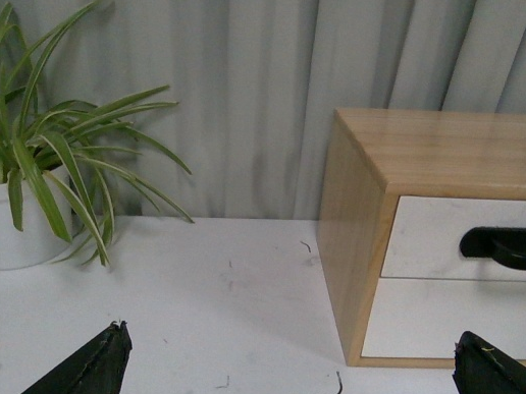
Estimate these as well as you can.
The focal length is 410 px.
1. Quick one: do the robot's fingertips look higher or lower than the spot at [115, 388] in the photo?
Higher
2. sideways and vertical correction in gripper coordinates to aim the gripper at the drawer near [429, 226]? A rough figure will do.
6 inches to the right; 3 inches down
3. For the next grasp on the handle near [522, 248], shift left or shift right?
Right
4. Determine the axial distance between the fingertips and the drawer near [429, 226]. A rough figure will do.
9 inches
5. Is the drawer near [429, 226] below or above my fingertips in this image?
Above
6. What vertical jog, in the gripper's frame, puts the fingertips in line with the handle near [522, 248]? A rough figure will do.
4 inches down
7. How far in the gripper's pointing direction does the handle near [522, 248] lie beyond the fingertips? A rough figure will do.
8 inches
